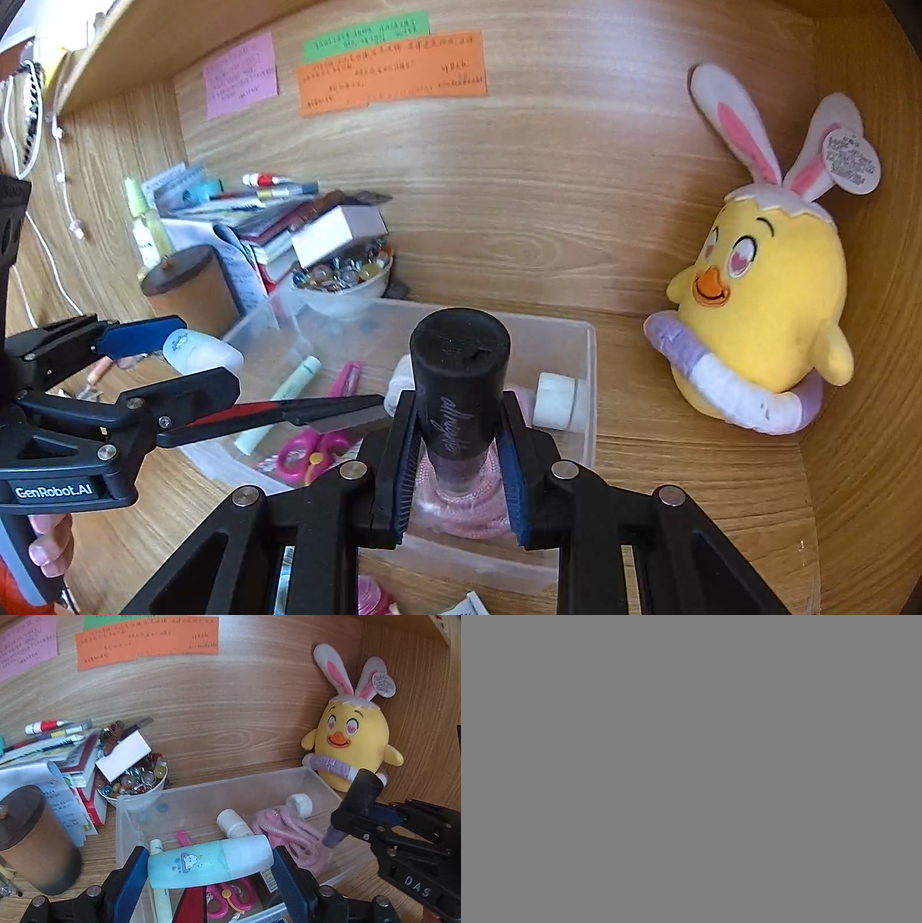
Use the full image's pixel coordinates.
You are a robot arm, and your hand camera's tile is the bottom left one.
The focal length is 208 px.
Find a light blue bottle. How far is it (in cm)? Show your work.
Position in the image: (208, 865)
Edges: (205, 842), (213, 884)
Size in pixels = √((213 - 205)² + (884 - 842)²) = 43 px
Real size ≈ 2.3 cm
Depth = focal length · real size / size in pixels = 208 · 2.3 / 43 = 11.1 cm
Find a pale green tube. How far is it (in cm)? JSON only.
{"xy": [160, 896], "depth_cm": 19.0}
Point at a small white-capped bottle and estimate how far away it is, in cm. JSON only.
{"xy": [234, 824], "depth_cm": 24.6}
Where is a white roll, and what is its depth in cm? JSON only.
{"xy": [301, 803], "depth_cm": 27.0}
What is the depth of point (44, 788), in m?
0.19
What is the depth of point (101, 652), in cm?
21.0
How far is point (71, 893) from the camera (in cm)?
19.5
